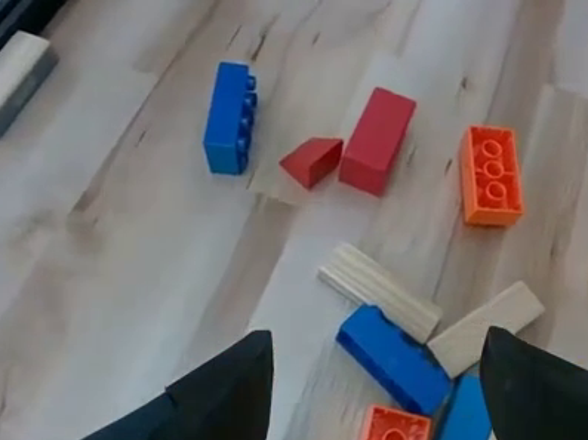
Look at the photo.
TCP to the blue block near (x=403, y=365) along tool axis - 12.4 cm.
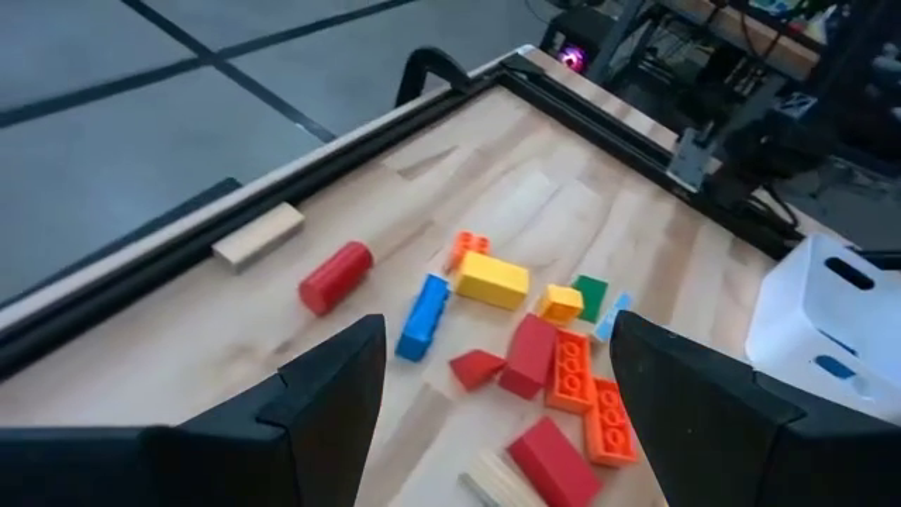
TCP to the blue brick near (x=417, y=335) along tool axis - 20.5 cm.
